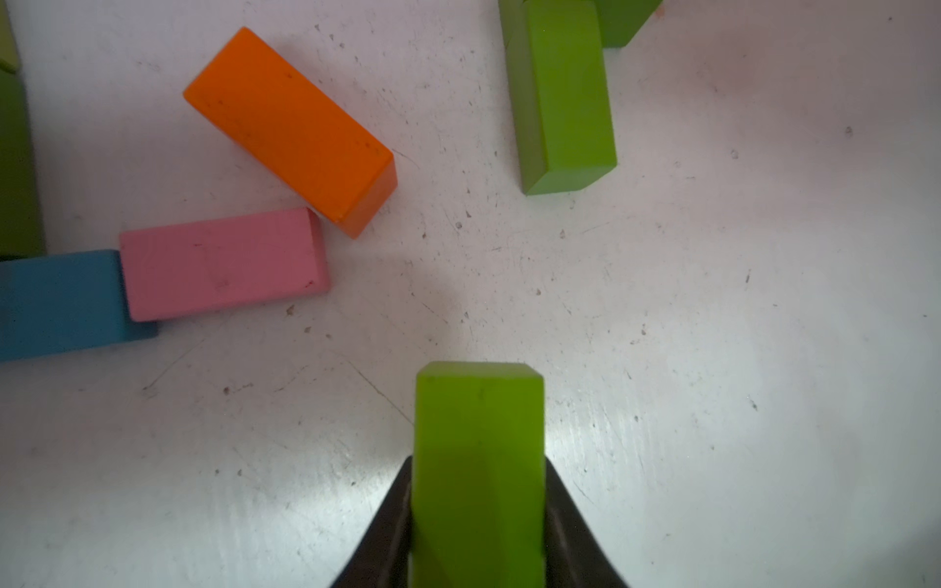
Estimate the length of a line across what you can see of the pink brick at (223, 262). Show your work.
Physical span ≈ 2.9 cm
Endpoints: (217, 219), (231, 307)
Apparent span = √((231 - 217)² + (307 - 219)²) = 89 px
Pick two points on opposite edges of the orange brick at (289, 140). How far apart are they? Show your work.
Physical span ≈ 2.9 cm
Endpoints: (267, 167), (328, 97)
Apparent span = √((328 - 267)² + (167 - 97)²) = 93 px
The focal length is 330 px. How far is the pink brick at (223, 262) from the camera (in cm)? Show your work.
Distance from the camera = focal length × physical span / apparent span = 330 × 2.9 / 89 = 10.8 cm
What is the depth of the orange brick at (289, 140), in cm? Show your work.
Distance from the camera = focal length × physical span / apparent span = 330 × 2.9 / 93 = 10.3 cm
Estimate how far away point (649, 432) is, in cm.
15.5
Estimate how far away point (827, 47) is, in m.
0.18
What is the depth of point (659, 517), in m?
0.15
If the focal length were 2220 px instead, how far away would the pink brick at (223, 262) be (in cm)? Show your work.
Distance from the camera = focal length × physical span / apparent span = 2220 × 2.9 / 89 = 72.3 cm
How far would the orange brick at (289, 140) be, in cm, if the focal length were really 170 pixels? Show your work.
Distance from the camera = focal length × physical span / apparent span = 170 × 2.9 / 93 = 5.3 cm
